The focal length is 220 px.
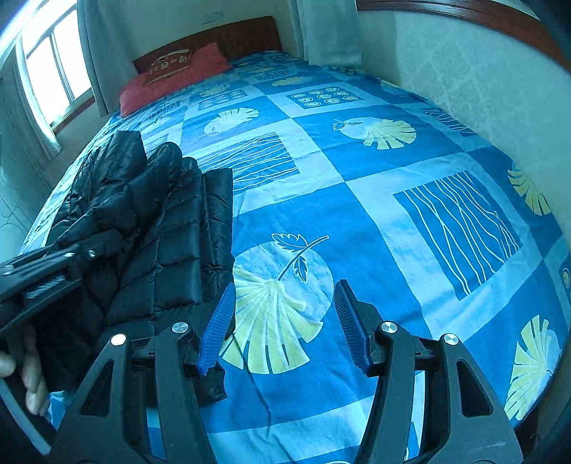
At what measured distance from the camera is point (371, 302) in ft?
0.558

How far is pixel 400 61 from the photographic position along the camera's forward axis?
0.409 metres

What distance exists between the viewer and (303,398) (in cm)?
13.2

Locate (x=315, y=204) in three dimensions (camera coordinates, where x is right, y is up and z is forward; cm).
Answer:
(3.2, 3.0, 24.6)

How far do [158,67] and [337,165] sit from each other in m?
1.473

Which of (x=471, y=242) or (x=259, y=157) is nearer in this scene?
(x=471, y=242)

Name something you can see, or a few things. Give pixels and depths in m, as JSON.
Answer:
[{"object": "bare sheet", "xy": [375, 221], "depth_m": 0.217}, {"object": "jacket", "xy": [160, 228], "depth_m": 0.212}]

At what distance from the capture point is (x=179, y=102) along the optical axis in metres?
0.726

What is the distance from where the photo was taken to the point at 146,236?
0.210 metres

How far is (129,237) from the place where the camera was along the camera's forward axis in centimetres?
19.3

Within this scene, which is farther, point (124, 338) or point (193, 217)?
point (193, 217)

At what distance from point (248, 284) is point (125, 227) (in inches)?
5.68

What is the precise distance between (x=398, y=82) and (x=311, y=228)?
565mm

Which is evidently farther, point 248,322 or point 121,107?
point 121,107

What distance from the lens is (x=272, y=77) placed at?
2.282 ft

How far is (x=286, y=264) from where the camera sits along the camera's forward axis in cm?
20.7

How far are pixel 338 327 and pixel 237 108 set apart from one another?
0.545 meters

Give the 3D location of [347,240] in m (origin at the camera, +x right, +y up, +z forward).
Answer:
(0.060, -0.009, 0.211)
